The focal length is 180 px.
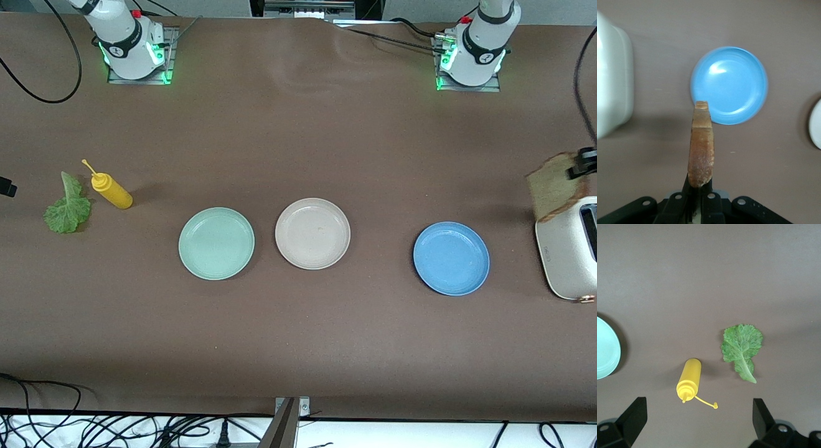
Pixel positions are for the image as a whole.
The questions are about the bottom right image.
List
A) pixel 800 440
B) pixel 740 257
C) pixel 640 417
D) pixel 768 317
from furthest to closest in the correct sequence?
pixel 768 317
pixel 740 257
pixel 640 417
pixel 800 440

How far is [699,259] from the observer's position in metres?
0.454

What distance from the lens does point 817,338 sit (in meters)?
0.503

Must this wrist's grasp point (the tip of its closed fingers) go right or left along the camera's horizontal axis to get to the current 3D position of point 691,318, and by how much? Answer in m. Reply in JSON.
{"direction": "left", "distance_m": 0.041}

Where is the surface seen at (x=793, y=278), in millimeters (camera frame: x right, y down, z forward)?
(220, -149, 462)

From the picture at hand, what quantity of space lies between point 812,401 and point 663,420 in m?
0.479

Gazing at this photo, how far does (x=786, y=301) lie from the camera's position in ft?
1.568

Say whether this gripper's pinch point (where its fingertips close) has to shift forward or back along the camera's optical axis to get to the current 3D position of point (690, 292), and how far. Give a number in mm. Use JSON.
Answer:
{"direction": "forward", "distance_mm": 312}

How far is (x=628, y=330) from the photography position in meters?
0.506

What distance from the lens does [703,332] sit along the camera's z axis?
19.89 inches

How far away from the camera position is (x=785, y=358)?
52.2 cm

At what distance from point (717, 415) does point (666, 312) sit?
1.180 feet

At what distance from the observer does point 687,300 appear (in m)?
0.482

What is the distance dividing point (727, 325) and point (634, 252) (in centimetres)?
30.2

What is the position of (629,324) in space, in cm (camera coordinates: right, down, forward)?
(-21.9, -3.2, 50.2)

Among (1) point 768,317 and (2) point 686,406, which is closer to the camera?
(1) point 768,317

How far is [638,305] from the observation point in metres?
0.487

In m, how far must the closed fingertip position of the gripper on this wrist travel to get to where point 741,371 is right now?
0.361

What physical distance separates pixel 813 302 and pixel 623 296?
1.668 ft

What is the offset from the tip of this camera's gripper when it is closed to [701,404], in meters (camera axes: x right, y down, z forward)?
(-0.016, 0.155, 0.404)

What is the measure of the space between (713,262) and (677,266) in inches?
3.61

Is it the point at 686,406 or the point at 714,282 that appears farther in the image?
the point at 686,406

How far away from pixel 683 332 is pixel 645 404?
364mm

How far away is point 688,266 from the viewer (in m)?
0.459

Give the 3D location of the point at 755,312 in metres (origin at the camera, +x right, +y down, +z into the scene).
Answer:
(0.127, -0.064, 0.488)

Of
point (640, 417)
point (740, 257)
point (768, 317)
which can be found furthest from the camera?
point (768, 317)
